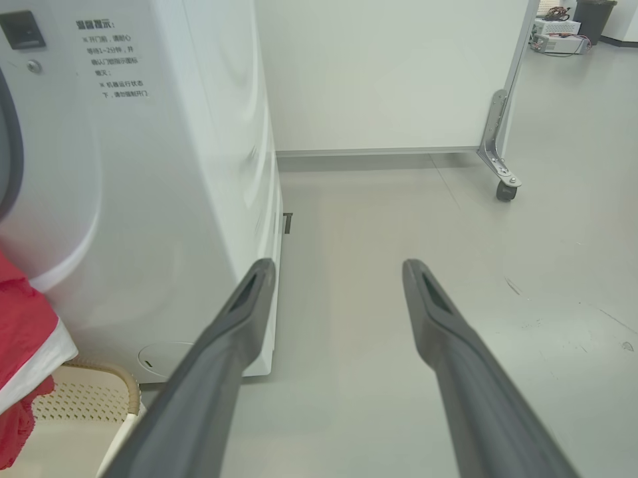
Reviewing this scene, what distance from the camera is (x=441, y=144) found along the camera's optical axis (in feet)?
3.183

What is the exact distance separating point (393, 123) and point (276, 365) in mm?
722

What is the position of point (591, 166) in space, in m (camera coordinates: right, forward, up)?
(0.864, 1.010, 0.232)

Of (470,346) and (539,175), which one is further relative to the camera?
(539,175)

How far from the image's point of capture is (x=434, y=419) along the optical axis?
442 millimetres

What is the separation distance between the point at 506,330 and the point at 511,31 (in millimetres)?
730

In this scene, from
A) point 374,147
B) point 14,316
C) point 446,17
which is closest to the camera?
point 14,316

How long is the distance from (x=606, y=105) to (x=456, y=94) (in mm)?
1131

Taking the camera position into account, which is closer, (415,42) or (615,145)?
(415,42)

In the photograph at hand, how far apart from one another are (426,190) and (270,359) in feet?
2.228

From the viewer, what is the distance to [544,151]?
111.5 cm

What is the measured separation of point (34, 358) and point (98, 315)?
0.070m

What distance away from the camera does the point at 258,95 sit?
56.9 cm

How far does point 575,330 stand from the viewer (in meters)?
0.545

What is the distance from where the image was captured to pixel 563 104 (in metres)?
1.500

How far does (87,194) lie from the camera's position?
0.949 ft

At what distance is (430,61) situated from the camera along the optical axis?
0.839m

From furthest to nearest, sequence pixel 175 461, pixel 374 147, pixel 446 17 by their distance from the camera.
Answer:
pixel 374 147, pixel 446 17, pixel 175 461

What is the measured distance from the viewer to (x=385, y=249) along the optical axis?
0.748 meters

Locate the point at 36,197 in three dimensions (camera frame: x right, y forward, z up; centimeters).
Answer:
(-25.3, 29.1, 3.7)

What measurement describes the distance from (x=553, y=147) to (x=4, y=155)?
1411 millimetres

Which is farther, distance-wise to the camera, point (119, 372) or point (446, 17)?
point (446, 17)

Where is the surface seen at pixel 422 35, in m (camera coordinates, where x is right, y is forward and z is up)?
(0.247, 0.804, 0.489)
